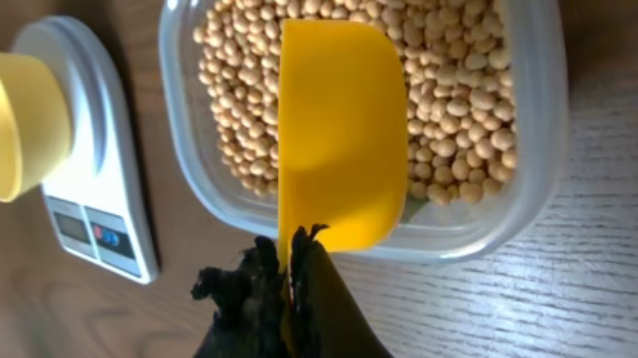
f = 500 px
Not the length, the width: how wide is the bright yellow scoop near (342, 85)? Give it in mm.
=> Maybe 30 mm.
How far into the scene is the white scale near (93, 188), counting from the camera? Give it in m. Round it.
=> Roughly 0.41 m from the viewpoint.
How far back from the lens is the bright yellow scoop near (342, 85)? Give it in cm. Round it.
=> The camera is 11 cm from the bright yellow scoop near (342, 85).
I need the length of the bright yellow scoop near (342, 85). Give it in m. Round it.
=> About 0.05 m.
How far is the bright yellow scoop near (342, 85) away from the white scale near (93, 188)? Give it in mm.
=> Best guess: 343 mm.
